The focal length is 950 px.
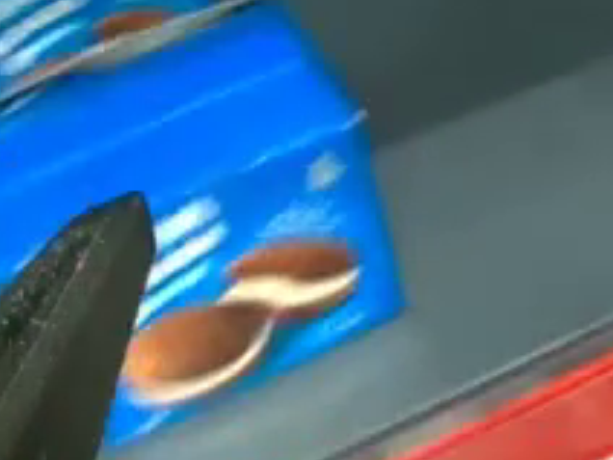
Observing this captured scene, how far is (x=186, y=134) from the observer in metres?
0.276

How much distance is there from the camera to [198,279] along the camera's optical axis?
0.921 ft

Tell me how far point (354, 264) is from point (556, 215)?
8.8 centimetres

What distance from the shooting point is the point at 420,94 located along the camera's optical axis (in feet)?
1.315

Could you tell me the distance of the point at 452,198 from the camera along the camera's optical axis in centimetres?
35.6

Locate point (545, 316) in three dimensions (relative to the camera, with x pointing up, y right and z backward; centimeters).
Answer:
(-2.9, 8.1, -31.0)

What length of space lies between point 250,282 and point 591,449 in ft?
0.415

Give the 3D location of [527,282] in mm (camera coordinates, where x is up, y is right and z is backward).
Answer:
(-18, 77, -322)

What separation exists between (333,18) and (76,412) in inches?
14.42

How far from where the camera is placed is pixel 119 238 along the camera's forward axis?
120 mm

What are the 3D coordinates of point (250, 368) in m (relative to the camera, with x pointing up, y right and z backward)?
(-0.045, -0.017, -0.311)

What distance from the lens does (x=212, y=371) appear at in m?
0.306

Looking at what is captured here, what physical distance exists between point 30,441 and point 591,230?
0.271 meters

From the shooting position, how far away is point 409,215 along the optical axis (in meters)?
0.355

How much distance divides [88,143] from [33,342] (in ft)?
0.618

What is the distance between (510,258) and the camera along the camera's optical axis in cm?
33.0

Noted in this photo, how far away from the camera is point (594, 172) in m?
0.348

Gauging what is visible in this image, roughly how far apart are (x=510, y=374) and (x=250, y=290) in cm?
8.8
